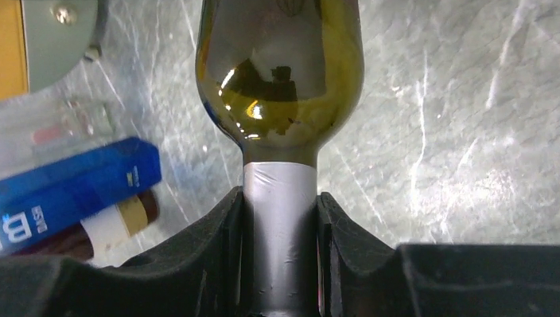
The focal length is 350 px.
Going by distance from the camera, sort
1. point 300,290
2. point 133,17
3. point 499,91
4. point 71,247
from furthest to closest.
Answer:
point 71,247 > point 133,17 > point 499,91 > point 300,290

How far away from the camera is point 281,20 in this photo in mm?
122

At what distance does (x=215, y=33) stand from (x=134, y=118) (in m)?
0.401

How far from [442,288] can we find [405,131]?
24.6cm

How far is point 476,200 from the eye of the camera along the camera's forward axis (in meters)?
0.248

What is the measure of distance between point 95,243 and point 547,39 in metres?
0.512

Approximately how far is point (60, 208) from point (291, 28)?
38.1cm

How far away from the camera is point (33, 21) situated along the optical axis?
371 mm

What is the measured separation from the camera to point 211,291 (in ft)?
0.284

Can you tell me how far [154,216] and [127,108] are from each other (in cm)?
16.5

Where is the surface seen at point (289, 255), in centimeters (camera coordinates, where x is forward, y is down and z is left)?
(11.5, 3.2, -0.3)

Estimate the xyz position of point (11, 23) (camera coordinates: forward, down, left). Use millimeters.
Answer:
(360, -137, 273)

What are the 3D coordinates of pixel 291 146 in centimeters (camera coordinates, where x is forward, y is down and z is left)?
(12.7, -0.4, -0.4)

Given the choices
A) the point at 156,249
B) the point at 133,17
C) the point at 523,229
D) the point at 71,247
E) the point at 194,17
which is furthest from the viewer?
the point at 71,247

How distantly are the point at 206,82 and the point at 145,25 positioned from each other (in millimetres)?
322

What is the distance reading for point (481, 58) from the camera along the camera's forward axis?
0.214m

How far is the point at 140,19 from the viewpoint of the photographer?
40.5 cm

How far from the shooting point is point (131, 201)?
0.500 meters

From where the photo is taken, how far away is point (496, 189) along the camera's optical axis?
0.777 ft

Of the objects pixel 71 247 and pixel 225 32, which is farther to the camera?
pixel 71 247

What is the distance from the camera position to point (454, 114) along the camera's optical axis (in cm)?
23.6

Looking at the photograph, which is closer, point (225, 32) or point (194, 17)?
point (225, 32)

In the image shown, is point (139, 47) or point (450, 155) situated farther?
point (139, 47)
